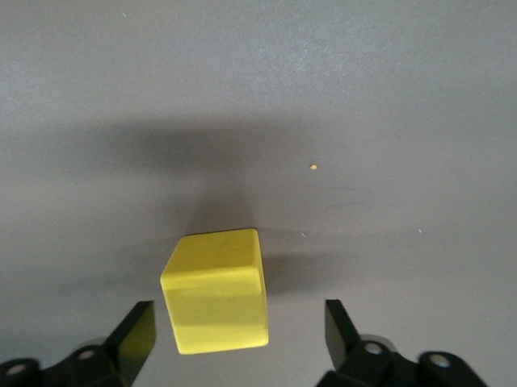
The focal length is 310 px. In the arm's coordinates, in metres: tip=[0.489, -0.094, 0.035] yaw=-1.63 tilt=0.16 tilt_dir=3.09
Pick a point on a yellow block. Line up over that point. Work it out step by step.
Yellow block: at (216, 290)
Spot straight below the gripper: (239, 308)
Gap right in the picture ≈ -0.010 m
Gap up in the picture ≈ 0.015 m
Picture right, in the arm's axes = (cos(yaw), sin(yaw)) = (cos(-1.63), sin(-1.63)) = (-0.059, -0.998)
Picture up, in the arm's axes = (-sin(yaw), cos(yaw)) = (0.998, -0.059)
Move = gap right × picture right + gap up × picture up = -0.010 × (-0.059, -0.998) + 0.015 × (0.998, -0.059) = (0.016, 0.009) m
New position = tip + move = (0.489, -0.094) + (0.016, 0.009) = (0.505, -0.085) m
Length of the move = √(0.016² + 0.009²) = 0.018 m
Lined up before moving (within 0.02 m)? 0.018 < 0.02, so yes
